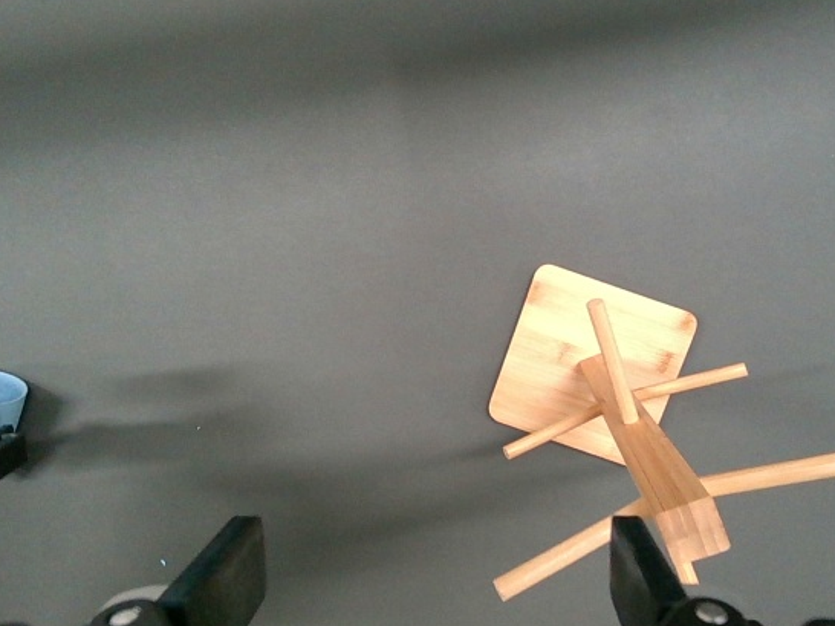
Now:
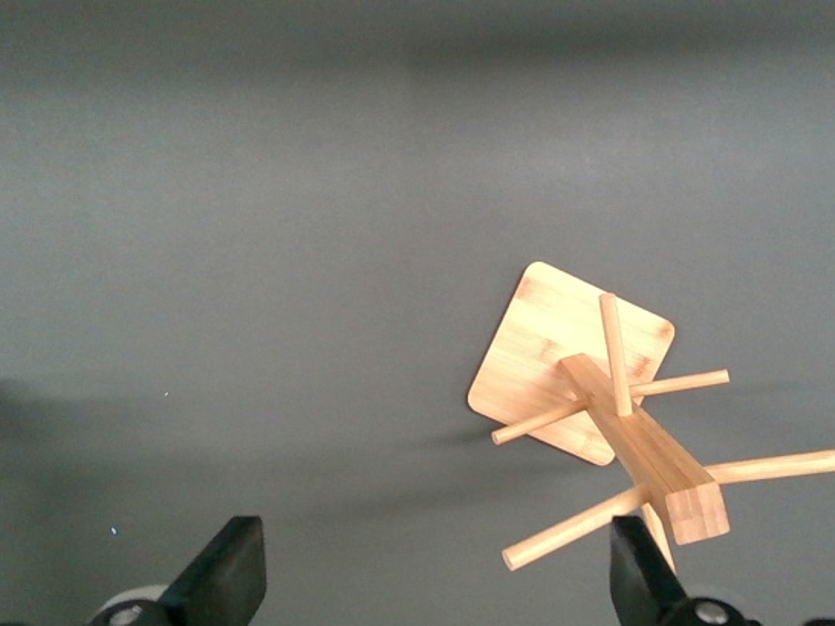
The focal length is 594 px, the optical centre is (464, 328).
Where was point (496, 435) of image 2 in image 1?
[507, 450]
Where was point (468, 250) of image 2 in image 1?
[475, 259]
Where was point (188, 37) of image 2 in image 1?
[184, 80]
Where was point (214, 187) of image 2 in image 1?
[223, 223]
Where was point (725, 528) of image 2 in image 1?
[725, 545]
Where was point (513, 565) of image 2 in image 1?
[504, 596]
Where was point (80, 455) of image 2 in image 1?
[124, 491]
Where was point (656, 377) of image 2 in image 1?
[681, 372]
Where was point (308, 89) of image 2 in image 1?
[302, 116]
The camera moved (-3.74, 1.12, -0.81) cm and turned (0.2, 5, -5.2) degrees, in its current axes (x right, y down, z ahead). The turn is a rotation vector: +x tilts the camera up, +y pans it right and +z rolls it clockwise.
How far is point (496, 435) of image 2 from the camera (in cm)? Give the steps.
Match in image 1: (507, 450)
Lens distortion: small
Without the rotation = (507, 450) rotated by (-0.2, -5, 5.2) degrees = (444, 453)
Disparity in x = 444 - 496 = -52 px
Pixels from centre = 444 - 464 = -20 px
Depth = (focal length * move right - pixels from centre * move ahead) / disparity = (594 * (-3.74) - (-20) * (-0.81)) / (-52) = (-2221.56 - 16.2) / (-52) = -2237.76 / (-52) = 43.0 cm
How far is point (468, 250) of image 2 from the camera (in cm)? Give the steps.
Match in image 1: (475, 259)
Lens distortion: small
Without the rotation = (475, 259) rotated by (-0.2, -5, 5.2) degrees = (429, 260)
Disparity in x = 429 - 468 = -39 px
Pixels from centre = 429 - 464 = -35 px
Depth = (focal length * move right - pixels from centre * move ahead) / disparity = (594 * (-3.74) - (-35) * (-0.81)) / (-39) = (-2221.56 - 28.35) / (-39) = -2249.91 / (-39) = 57.7 cm
